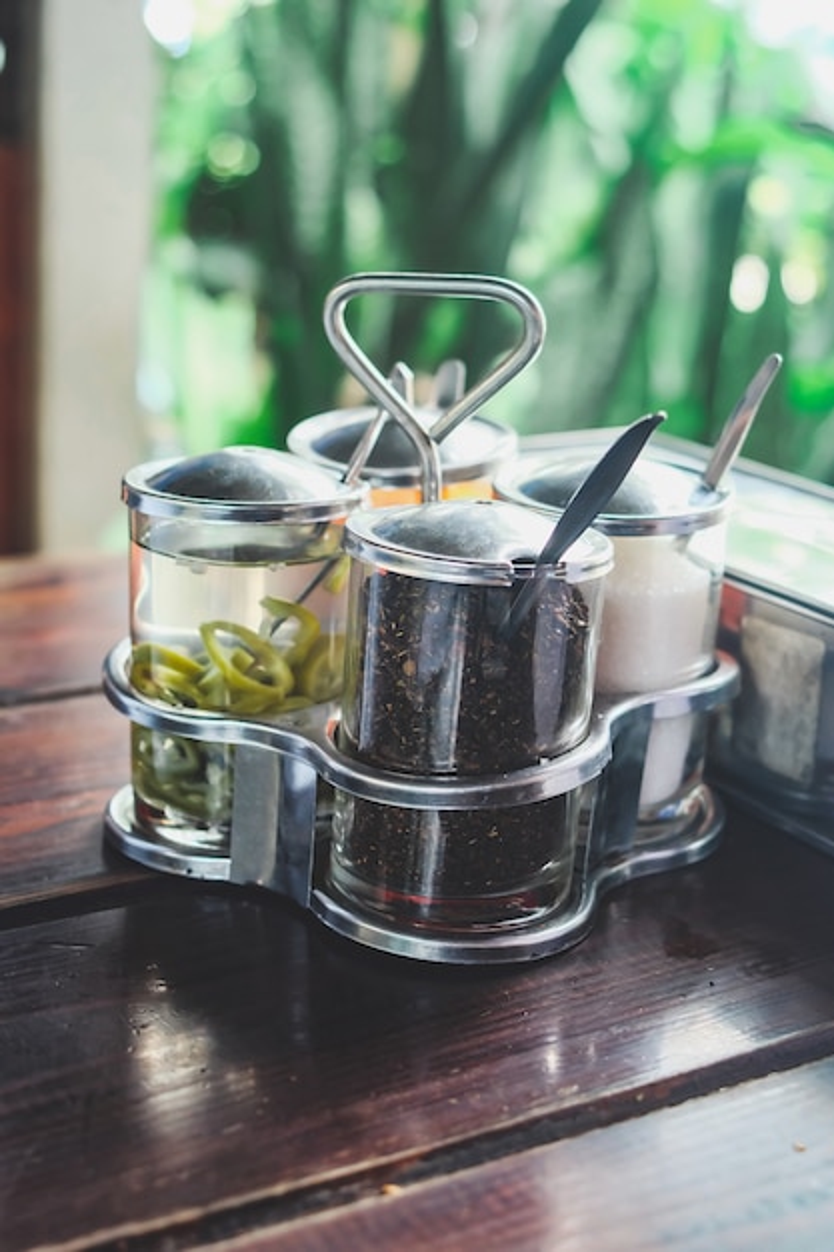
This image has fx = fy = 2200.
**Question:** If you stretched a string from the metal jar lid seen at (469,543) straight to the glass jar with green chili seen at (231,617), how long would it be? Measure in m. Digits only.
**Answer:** 0.082

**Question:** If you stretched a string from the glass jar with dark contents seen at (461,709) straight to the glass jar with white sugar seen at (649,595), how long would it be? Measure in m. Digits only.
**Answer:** 0.079

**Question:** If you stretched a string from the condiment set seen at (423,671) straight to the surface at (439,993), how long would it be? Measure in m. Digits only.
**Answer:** 0.082

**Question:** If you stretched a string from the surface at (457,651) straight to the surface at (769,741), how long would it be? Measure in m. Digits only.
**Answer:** 0.145

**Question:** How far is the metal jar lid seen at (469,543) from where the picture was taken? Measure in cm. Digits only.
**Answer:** 54.9

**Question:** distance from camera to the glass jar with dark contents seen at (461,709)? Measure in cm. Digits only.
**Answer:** 55.5

